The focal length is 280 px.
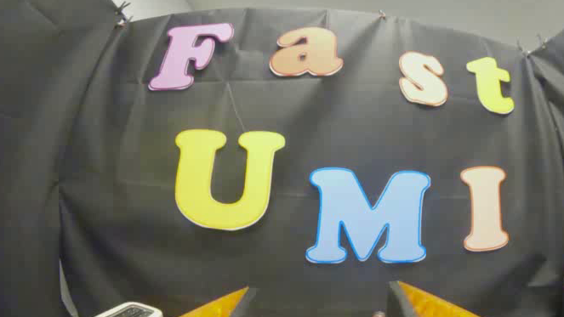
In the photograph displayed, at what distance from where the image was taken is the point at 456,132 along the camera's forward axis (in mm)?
751

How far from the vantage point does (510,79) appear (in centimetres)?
77.0

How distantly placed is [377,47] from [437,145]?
18.41 inches

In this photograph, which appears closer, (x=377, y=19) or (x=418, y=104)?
(x=418, y=104)

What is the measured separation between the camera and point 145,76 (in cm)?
94.2

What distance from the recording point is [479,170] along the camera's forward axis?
2.288 ft

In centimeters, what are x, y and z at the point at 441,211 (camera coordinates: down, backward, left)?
(18.0, -70.1, -47.4)

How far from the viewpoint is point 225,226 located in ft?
2.525

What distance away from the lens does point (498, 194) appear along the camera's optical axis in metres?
0.670

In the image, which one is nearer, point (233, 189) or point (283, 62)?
point (233, 189)

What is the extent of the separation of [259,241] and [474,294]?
28.80 inches

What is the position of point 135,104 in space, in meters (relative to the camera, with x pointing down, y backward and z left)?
(-0.231, -0.907, 0.559)

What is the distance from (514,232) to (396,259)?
44.2 cm

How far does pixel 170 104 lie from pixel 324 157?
1.885 ft

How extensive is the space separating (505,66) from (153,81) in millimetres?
1439

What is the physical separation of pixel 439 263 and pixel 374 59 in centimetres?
81.0

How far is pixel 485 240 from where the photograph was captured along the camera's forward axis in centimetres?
64.7

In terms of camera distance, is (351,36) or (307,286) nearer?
(307,286)

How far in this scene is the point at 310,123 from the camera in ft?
2.693

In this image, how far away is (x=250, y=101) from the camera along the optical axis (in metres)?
0.867

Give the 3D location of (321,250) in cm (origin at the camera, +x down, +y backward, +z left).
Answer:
(30.2, -73.9, -11.1)
